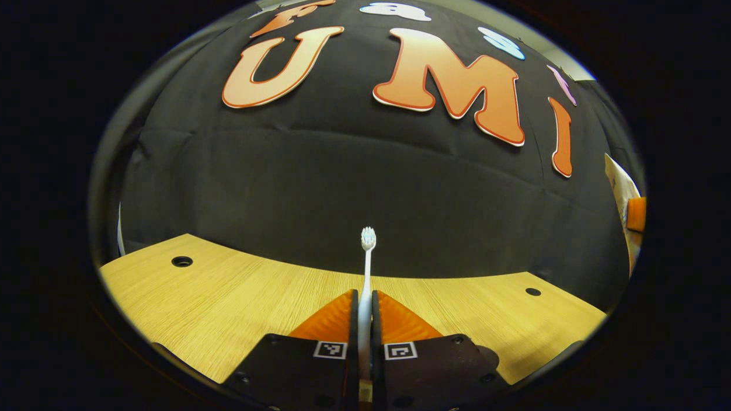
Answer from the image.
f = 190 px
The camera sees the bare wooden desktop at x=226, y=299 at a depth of 8.3in.
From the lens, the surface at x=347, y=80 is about 12.1in away.
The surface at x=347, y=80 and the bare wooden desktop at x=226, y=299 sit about 20.6in from each other.
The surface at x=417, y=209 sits 14.5in from the camera.
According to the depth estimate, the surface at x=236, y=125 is 12.9in from the camera.
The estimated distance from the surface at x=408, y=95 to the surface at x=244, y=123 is 14.5in.
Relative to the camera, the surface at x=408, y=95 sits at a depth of 12.3in.
